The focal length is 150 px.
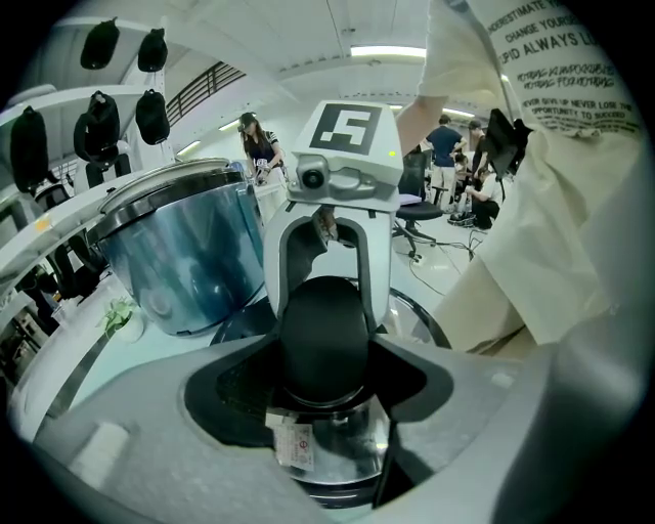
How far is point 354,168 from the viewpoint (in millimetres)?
118

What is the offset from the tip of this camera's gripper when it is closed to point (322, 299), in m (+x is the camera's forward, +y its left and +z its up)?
(0.008, 0.008, 0.023)

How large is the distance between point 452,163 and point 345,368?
3478 mm

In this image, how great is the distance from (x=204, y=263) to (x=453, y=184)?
371.4cm

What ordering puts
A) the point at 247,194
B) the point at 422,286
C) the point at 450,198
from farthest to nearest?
the point at 450,198, the point at 422,286, the point at 247,194

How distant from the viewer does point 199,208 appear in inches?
5.34

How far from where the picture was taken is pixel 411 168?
143.1 centimetres

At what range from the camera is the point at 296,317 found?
10.9cm

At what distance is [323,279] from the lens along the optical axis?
13.3 centimetres

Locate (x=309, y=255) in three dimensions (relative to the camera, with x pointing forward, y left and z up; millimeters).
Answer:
(178, 15, 5)

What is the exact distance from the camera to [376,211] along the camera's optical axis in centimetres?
12.5

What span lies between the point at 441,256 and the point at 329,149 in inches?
70.23

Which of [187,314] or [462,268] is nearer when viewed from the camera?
[187,314]

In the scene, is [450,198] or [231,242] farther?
[450,198]

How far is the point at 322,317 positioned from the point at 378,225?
84 mm

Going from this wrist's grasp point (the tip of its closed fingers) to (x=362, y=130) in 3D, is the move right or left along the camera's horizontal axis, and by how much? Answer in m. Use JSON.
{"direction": "right", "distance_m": 0.024}

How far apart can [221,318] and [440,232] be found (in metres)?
2.446

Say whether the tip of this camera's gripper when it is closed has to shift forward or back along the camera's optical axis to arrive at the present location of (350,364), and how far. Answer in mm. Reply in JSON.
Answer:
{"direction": "back", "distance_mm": 24}

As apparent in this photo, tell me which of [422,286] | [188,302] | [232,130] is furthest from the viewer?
[232,130]

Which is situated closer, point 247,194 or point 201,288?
point 201,288

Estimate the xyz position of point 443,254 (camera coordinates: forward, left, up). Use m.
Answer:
(1.411, -1.293, 0.060)

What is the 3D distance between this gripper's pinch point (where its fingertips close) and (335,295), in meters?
0.028

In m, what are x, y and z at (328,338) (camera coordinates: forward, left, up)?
(0.096, -0.003, -0.052)

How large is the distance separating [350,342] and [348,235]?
92 mm

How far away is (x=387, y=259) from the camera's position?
0.372ft

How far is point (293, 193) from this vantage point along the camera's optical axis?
137 mm

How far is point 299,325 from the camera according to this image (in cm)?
10.4
